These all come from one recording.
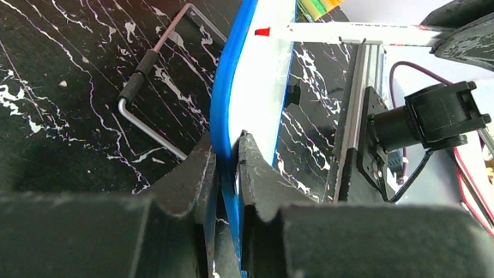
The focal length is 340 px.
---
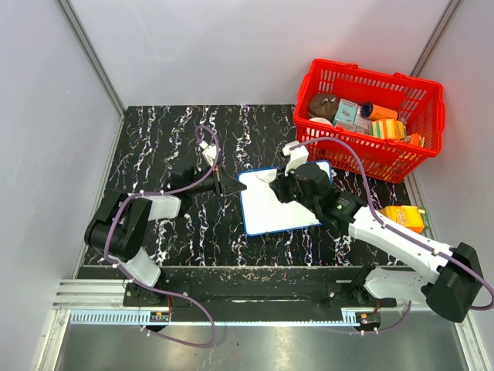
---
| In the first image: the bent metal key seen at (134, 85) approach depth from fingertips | 10.1 cm |
